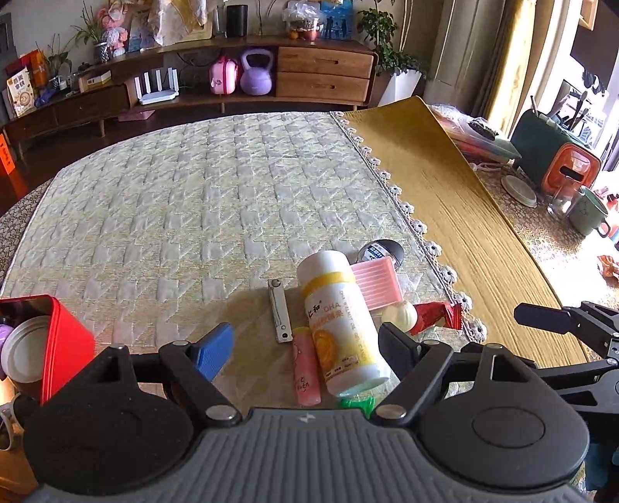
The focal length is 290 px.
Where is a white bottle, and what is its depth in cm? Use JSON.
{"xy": [353, 367], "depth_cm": 16.8}
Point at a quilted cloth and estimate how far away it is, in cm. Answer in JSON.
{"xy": [159, 238], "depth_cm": 27.6}
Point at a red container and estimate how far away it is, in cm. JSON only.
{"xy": [69, 348], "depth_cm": 15.3}
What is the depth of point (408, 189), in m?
0.37
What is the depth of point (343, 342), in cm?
18.0
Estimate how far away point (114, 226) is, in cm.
28.1
